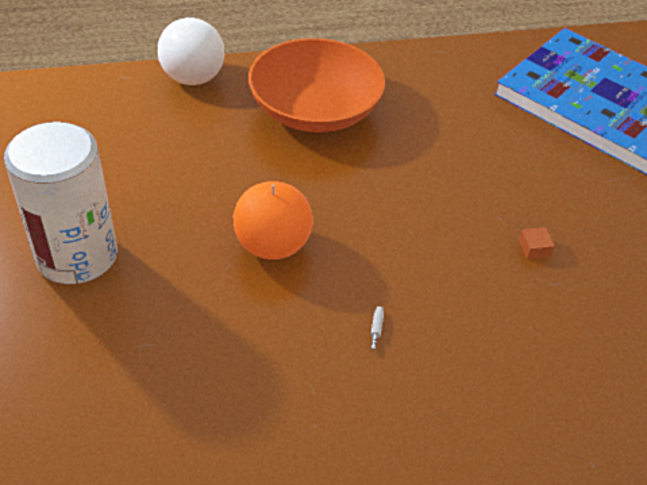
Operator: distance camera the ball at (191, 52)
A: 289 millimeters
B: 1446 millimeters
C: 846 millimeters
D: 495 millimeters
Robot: C
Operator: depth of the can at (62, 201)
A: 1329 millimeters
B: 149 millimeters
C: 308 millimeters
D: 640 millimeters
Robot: D
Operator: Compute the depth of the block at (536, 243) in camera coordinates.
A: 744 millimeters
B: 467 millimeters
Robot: A
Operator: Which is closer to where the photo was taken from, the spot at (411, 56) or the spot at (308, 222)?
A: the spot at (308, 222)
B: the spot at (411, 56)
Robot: A
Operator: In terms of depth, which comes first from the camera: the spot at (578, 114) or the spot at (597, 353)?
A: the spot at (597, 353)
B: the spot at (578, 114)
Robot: A
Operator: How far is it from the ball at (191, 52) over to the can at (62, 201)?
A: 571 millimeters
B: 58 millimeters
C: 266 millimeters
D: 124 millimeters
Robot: C
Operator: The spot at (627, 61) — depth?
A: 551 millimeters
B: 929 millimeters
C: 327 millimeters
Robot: B
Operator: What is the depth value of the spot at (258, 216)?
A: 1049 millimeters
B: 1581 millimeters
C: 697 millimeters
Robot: C
